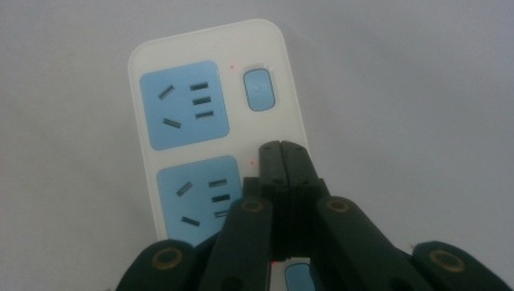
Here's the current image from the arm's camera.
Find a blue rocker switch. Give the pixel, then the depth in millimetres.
x=260, y=89, 114mm
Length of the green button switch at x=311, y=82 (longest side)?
Not found.
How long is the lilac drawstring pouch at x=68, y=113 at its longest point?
Lilac drawstring pouch not found.
